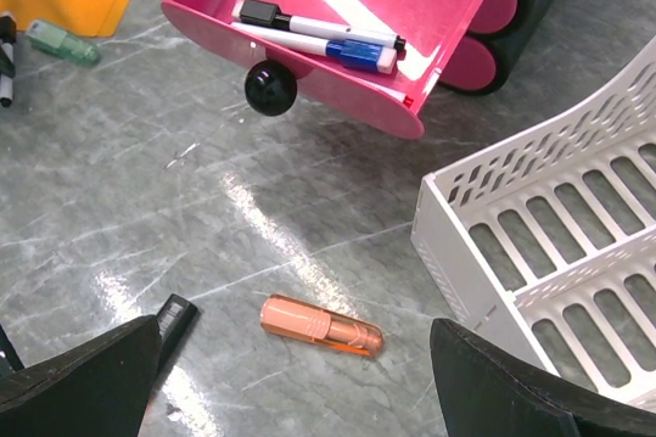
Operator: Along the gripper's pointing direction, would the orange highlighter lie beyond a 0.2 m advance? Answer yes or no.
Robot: No.
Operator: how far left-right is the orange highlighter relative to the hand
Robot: Left: 0.008 m.
